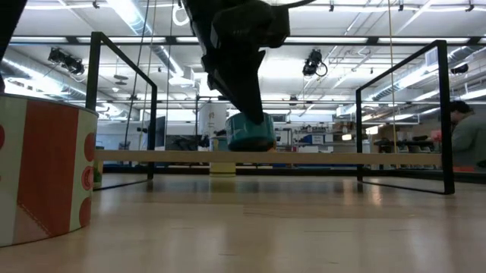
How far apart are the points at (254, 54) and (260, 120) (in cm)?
7.4
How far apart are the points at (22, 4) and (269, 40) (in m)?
0.388
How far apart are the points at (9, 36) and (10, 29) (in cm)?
1.2
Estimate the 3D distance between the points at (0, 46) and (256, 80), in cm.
40.5
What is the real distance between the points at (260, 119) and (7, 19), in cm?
41.5
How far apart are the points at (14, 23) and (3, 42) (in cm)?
3.3
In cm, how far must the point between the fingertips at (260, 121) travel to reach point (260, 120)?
0.9
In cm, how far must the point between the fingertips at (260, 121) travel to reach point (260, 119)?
1.0
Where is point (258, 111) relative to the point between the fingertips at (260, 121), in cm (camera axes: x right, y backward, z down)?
-0.3, 1.2, -1.2
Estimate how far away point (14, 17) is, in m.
0.378
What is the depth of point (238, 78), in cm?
27.9
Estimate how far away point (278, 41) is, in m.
0.322
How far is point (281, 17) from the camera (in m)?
0.286
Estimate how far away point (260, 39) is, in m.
0.312
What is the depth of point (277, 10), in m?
0.286
